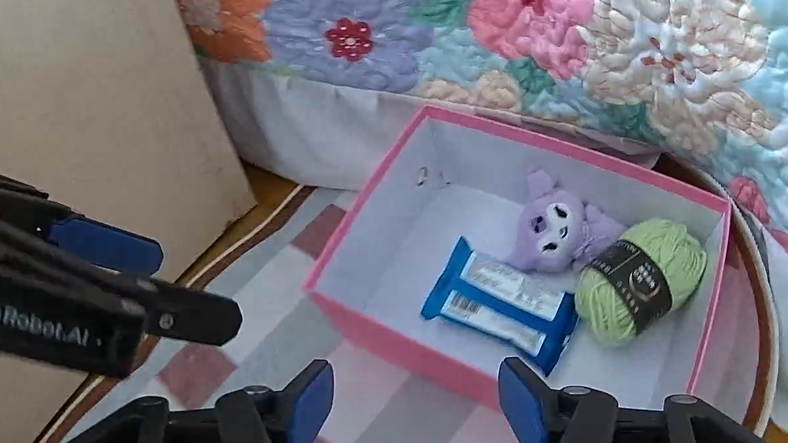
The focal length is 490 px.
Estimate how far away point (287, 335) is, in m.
0.447
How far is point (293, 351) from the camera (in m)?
0.437
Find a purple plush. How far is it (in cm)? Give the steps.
Location: (559, 230)
Endpoints: (531, 269), (579, 199)
Apparent span = √((579 − 531)² + (269 − 199)²) = 85 px
Physical span ≈ 7.6 cm
Depth = focal length × physical span / apparent span = 490 × 7.6 / 85 = 43.8 cm
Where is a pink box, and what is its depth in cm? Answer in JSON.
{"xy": [451, 177], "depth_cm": 50.3}
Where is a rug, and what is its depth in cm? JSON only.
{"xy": [400, 440], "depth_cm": 38.1}
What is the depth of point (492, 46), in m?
0.413
